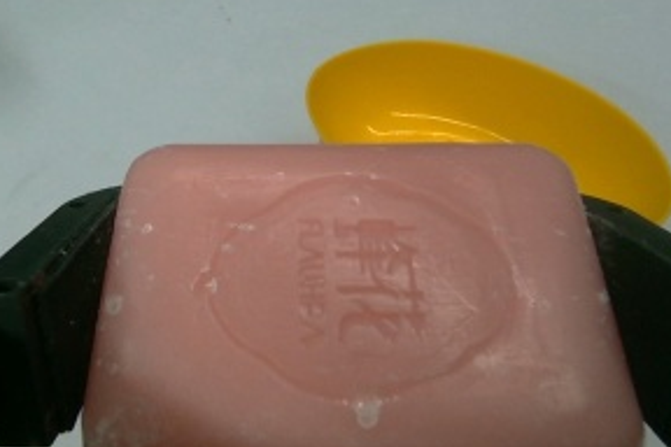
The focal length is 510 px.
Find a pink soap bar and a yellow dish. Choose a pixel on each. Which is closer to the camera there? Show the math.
Pink soap bar: pixel (355, 327), depth ≈ 6.8 cm
Yellow dish: pixel (404, 91), depth ≈ 20.8 cm
Depths: 6.8 < 20.8
Closer: pink soap bar
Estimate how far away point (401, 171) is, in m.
0.080
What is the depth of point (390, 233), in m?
0.075
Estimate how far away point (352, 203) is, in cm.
7.7
